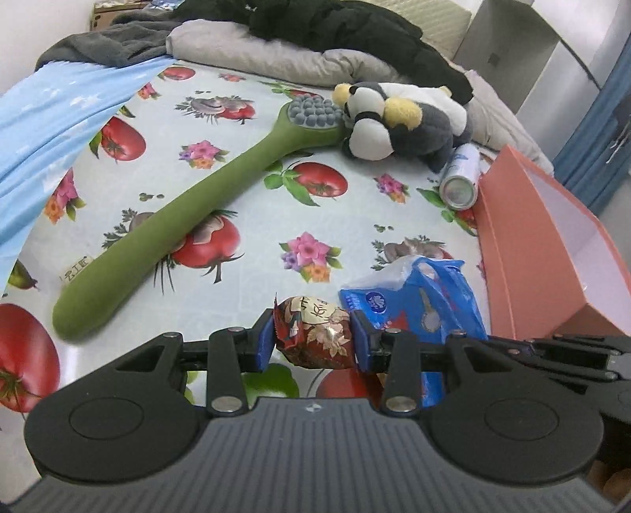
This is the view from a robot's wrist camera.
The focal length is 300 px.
> How far is point <284, 107> from me, looking through this camera?
[1] 39 cm
[2] 81 cm
1
> So how far is point <313, 105> from point <178, 242>?
[1] 28 cm
[2] 48 cm
1
> Does the gap between the lens and point <220, 160> exceed 23 cm?
[1] Yes
[2] No
1
